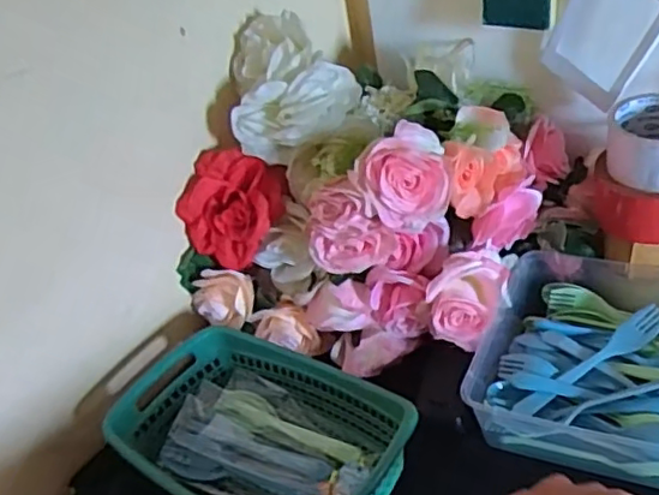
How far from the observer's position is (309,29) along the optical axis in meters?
0.791

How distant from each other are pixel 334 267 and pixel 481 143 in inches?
6.74

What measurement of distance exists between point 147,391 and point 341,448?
0.181 metres

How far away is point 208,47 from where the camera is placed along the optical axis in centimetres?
68.7

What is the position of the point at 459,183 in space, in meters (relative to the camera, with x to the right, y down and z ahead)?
(0.115, -0.057, 0.606)

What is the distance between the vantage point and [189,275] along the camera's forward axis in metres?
0.714

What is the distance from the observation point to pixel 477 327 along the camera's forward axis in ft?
2.007

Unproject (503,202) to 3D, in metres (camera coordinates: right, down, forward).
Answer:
(0.158, -0.041, 0.615)

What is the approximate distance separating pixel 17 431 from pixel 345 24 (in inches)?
21.17

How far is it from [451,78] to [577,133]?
14.2cm

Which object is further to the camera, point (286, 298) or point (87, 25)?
point (286, 298)

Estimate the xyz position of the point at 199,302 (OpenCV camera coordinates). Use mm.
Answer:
(-127, 56, 727)

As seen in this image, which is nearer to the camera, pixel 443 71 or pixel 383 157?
pixel 383 157

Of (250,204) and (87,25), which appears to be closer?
(87,25)

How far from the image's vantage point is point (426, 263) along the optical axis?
65.3 centimetres

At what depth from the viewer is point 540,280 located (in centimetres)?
66.5

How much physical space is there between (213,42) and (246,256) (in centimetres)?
20.5

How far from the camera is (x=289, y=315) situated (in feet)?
2.283

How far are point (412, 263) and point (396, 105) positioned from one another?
173 mm

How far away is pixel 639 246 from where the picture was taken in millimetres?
601

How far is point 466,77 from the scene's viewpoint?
68.3 centimetres
